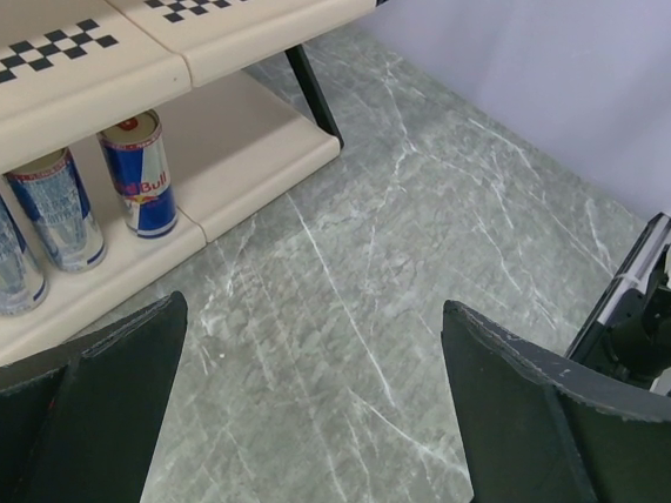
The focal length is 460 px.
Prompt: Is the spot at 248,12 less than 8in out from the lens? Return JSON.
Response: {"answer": false}

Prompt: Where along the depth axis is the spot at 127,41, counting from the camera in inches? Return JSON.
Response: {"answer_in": 13.1}

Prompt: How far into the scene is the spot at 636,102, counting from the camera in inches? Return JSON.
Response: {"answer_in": 25.4}

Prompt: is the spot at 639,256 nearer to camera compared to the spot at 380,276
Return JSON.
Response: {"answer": false}

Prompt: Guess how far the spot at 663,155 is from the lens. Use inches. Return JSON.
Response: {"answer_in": 25.8}

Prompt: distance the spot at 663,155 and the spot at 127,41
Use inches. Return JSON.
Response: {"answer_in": 27.6}

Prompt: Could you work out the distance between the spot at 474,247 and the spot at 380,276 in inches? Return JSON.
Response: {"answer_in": 5.6}

